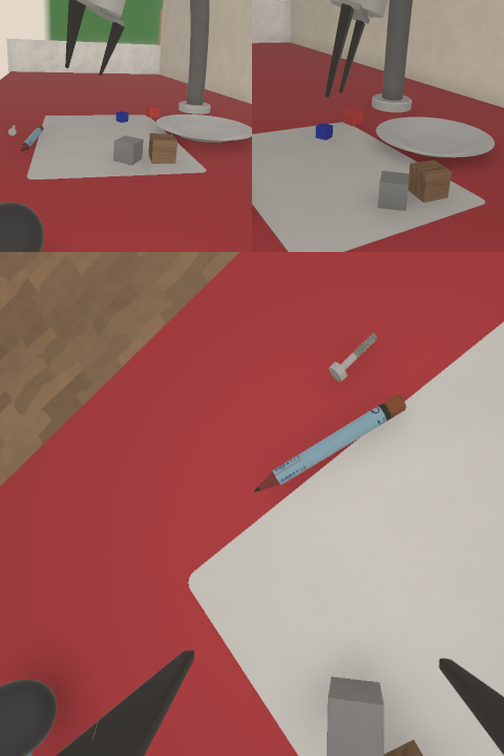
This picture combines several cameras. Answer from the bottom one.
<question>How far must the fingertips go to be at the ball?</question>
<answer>Close to 26.3cm.</answer>
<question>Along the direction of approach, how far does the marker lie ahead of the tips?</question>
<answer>13.9cm in the pointing direction.</answer>
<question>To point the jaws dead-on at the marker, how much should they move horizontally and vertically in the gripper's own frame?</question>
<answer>Move 2.4cm to the right and 8.8cm up.</answer>
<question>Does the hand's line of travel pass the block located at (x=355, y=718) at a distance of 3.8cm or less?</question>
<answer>no</answer>
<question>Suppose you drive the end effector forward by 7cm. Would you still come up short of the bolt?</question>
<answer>yes</answer>
